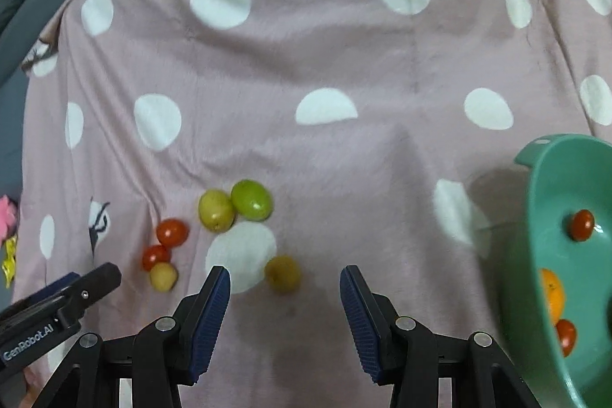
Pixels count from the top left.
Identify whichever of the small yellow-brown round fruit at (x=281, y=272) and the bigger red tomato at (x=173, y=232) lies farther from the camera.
The bigger red tomato, it's more distant.
